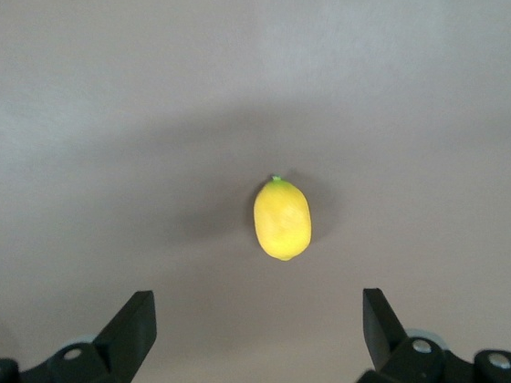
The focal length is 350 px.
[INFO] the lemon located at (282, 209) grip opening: 0.059 meters.
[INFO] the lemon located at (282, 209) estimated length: 0.091 meters.
